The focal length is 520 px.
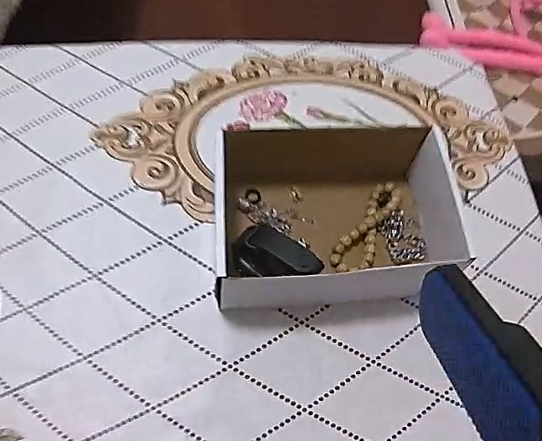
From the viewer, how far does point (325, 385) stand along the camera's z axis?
0.37 metres

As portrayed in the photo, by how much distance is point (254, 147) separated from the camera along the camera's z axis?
15.79 inches

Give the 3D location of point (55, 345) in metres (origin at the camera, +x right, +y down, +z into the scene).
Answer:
(-0.157, 0.100, 0.358)

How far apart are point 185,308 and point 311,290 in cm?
9.7

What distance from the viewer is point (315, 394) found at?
36.3cm

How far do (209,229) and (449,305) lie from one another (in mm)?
322

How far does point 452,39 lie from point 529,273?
0.59m

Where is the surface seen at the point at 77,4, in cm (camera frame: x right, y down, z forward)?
(-49.3, -54.3, 116.3)

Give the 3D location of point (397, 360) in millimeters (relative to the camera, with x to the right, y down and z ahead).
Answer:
(98, 110, 379)

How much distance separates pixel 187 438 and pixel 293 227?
7.36 inches

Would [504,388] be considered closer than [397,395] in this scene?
Yes

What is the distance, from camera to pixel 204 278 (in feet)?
1.31

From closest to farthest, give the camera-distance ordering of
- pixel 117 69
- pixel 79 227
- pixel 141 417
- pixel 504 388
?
pixel 504 388
pixel 141 417
pixel 79 227
pixel 117 69

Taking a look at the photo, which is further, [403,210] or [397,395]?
[403,210]

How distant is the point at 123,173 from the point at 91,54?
15.8 cm

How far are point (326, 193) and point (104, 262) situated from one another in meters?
0.19

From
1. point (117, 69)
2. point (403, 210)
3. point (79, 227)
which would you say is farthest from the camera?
point (117, 69)

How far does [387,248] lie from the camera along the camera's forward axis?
42.2 centimetres

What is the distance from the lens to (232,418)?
0.35 m

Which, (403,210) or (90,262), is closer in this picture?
(90,262)

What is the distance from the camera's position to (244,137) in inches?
15.39

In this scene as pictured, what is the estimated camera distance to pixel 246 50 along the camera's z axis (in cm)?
51.7

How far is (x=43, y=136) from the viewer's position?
1.454 ft
